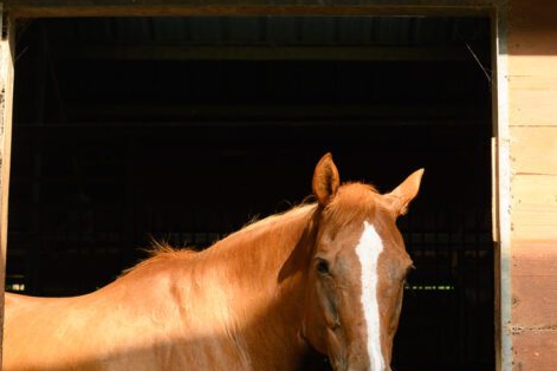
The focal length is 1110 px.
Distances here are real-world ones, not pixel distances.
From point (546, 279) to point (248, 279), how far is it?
1.02 m

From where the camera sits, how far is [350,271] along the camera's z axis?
130 inches

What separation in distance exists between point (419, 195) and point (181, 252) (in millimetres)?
4362

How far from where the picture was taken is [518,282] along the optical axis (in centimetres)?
350

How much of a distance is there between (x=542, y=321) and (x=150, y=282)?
1397mm

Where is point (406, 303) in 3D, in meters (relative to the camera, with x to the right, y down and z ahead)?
(0.87, 0.81, 7.81)

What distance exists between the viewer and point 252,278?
3933mm

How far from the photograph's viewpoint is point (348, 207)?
351 cm

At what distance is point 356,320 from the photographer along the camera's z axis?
3198mm

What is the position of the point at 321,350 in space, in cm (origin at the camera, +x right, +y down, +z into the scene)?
(13, 53, 360)

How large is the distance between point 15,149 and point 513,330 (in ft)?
16.9

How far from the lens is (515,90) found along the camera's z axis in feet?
11.8

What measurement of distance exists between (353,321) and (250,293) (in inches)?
30.4

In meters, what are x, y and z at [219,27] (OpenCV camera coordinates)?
(-0.36, -0.97, 6.85)

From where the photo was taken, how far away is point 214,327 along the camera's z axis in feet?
12.8

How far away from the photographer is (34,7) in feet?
11.6

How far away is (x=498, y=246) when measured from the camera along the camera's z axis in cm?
348
